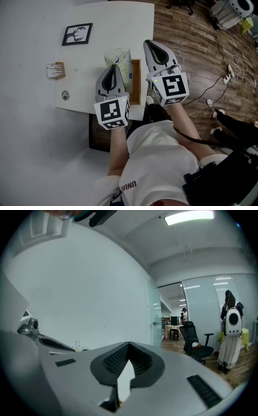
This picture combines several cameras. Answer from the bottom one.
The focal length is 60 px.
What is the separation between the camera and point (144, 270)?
55.80 inches

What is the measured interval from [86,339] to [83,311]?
243mm

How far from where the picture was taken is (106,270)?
24.84 inches

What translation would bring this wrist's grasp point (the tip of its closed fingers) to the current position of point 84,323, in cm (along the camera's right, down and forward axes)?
(-38.0, 4.4, 34.1)

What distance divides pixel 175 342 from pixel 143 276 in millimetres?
2705

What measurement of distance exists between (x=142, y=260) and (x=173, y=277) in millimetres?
1219

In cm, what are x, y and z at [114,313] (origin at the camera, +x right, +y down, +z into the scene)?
(-17.6, 1.3, 69.0)

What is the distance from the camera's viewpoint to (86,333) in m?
0.449

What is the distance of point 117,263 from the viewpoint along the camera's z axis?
762 millimetres

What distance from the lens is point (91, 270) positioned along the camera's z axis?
0.493 m

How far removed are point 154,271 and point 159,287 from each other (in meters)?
0.696

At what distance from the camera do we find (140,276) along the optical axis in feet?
4.022

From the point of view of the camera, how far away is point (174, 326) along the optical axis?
2.201 meters

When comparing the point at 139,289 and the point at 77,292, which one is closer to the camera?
the point at 77,292

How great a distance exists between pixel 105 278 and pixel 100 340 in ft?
2.250

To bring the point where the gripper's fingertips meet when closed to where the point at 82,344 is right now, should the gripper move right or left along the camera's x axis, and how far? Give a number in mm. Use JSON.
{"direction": "left", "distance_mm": 394}

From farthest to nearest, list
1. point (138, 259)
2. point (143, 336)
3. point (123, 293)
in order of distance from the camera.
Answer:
point (138, 259) > point (143, 336) > point (123, 293)

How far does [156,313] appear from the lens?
1466 mm

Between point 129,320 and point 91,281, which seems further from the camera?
point 129,320

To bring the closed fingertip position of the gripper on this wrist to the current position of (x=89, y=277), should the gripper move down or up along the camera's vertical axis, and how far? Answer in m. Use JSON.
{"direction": "up", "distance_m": 0.399}

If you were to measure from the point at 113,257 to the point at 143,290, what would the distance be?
836 millimetres

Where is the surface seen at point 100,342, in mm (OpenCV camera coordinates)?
(-291, 297, 524)

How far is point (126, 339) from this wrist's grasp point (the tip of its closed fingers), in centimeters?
74.4

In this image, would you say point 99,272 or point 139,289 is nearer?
point 99,272

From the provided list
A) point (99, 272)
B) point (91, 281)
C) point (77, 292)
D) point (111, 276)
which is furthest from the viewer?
point (111, 276)

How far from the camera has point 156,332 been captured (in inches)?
53.17

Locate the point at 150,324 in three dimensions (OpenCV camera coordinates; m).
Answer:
(0.466, 0.276, 1.333)
